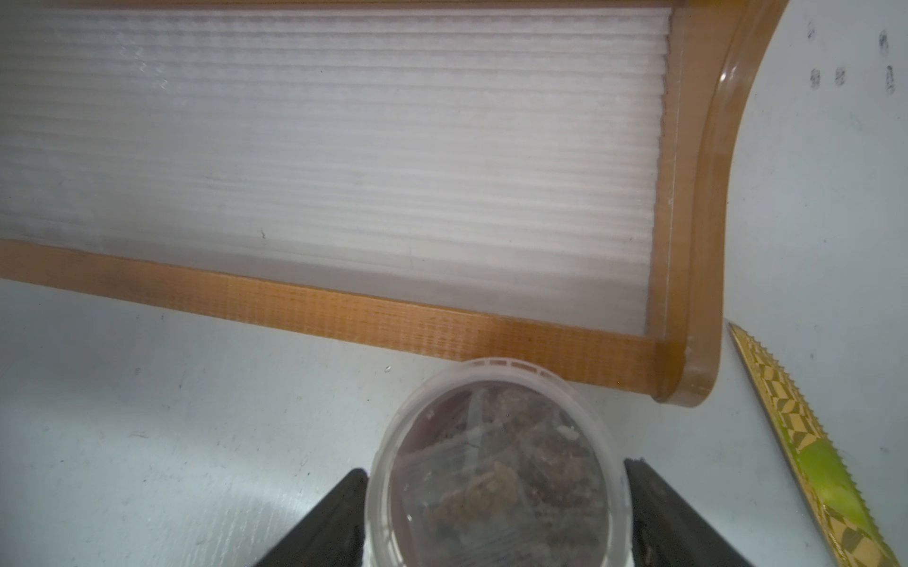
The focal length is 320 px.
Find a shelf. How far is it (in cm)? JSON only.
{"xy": [344, 314], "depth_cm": 15.0}
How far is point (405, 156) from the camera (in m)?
0.178
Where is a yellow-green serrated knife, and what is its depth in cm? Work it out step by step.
Location: (810, 451)
Edges: (787, 461), (829, 438)
Apparent size = sqrt((829 - 787)^2 + (461 - 438)^2) = 48 px
Physical size ≈ 1.9 cm
Depth = focal length * physical size / apparent size = 320 * 1.9 / 48 = 12.7 cm
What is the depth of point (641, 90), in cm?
16.7
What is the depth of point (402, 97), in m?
0.184
